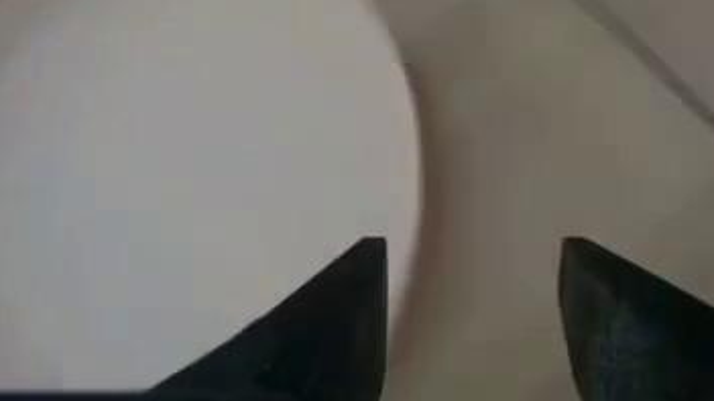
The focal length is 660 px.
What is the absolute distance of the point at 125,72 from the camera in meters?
0.228

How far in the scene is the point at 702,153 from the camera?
0.650 feet

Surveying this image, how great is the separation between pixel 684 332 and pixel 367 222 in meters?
0.127

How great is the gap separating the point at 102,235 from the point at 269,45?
8.2 centimetres

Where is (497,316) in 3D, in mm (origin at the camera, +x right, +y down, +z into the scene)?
(47, 38, 219)

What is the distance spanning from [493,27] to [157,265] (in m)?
0.137

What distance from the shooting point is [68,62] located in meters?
0.232

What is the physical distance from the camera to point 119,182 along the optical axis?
0.737ft

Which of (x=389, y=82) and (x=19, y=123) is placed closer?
(x=389, y=82)

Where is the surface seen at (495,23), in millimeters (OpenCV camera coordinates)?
(49, -63, 226)

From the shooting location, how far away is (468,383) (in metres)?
0.219

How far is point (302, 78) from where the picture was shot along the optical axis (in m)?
0.207

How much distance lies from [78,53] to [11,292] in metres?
0.081

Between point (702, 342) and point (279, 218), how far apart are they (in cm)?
15.0

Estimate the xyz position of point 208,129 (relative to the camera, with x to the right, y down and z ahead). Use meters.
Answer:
(-0.047, -0.023, 0.218)

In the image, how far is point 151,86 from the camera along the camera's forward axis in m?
0.225

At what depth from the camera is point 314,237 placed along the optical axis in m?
0.199

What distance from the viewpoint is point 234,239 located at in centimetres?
20.9

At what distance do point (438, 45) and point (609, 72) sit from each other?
0.061 meters
